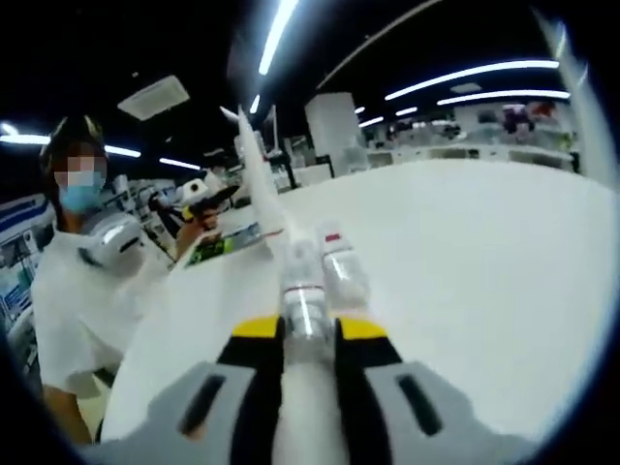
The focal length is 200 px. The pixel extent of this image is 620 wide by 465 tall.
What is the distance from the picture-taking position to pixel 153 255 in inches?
18.72

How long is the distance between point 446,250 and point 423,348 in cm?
11.2

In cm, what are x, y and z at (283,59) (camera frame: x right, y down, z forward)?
(-41.1, -282.4, 247.6)

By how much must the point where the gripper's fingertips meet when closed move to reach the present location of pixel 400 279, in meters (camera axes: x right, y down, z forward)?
(0.063, -0.015, 0.021)

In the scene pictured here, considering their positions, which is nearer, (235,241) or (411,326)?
(411,326)

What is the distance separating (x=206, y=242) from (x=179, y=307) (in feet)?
0.812

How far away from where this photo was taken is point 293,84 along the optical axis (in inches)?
139.98

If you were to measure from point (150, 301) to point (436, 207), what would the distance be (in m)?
0.587

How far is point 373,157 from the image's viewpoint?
10.677 feet

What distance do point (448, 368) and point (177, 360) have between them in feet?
0.583

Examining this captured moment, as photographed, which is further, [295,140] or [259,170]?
[295,140]

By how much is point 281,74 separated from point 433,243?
412.9 centimetres

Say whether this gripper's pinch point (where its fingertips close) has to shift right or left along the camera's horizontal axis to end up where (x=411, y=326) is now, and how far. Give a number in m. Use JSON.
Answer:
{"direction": "right", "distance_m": 0.051}

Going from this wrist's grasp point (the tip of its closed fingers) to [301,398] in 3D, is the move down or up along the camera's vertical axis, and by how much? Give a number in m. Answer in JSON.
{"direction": "down", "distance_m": 0.030}

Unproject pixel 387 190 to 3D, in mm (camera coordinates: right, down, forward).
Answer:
(187, -92, 444)

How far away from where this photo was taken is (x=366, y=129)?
488.2 centimetres

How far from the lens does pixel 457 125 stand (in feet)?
11.313

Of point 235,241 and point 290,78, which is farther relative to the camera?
point 290,78

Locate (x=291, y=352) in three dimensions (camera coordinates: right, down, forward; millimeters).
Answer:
(-10, 69, 100)

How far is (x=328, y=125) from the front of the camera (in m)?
4.354

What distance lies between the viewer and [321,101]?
13.725ft

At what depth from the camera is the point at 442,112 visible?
142.09 inches

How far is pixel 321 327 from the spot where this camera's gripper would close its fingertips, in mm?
26

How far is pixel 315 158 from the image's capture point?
4.847 m

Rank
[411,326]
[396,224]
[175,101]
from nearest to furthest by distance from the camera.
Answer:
[411,326] < [396,224] < [175,101]

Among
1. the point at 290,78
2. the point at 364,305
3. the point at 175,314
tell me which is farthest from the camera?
the point at 290,78

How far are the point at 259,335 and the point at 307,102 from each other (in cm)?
552.4
